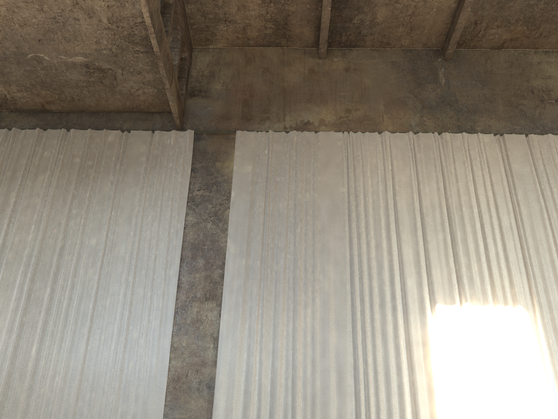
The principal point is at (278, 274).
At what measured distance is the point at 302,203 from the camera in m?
10.3

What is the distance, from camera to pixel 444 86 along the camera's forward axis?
1187 cm

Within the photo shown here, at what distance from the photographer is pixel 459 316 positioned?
9249 mm

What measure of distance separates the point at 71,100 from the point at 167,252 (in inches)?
184

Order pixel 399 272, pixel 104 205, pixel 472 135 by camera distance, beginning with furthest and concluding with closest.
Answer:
pixel 472 135 → pixel 104 205 → pixel 399 272

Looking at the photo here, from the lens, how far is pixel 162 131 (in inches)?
439

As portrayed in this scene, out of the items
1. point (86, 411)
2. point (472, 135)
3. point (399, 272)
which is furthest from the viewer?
point (472, 135)

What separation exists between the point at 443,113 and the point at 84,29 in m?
8.13

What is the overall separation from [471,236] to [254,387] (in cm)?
543

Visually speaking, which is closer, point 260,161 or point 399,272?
point 399,272

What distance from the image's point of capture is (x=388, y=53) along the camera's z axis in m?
12.3

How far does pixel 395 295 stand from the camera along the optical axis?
370 inches

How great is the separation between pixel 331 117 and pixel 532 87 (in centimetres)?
509

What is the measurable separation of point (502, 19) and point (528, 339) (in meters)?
7.84

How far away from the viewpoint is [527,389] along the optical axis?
28.4ft

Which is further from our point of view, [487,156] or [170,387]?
[487,156]

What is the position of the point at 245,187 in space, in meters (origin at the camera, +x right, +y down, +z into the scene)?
(-0.73, -1.89, 10.49)

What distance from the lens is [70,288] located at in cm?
954

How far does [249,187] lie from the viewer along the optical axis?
1047 centimetres

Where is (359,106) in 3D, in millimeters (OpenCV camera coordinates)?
(1952, -4080, 11628)

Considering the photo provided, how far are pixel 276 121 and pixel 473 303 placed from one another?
607 centimetres

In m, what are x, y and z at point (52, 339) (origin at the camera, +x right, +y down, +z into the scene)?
(-4.31, 1.24, 9.12)

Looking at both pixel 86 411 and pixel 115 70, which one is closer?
pixel 86 411
